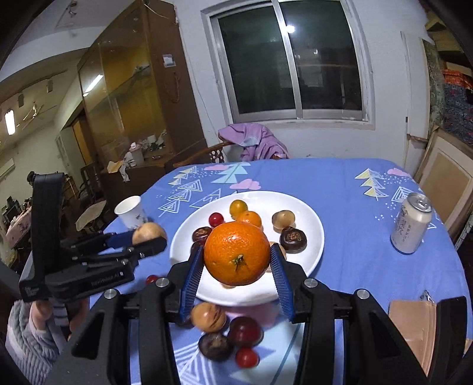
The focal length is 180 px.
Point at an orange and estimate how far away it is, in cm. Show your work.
Location: (237, 248)
Edge pixels: (204, 253), (269, 253)
Apparent size = 269 - 204 = 65 px
Real size: about 4.3 cm
Distance = focal length * real size / apparent size = 180 * 4.3 / 65 = 11.9 cm
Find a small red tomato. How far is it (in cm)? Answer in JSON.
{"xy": [247, 357], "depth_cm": 14.3}
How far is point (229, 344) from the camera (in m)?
0.17
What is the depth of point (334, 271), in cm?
23.2
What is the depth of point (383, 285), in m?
0.18
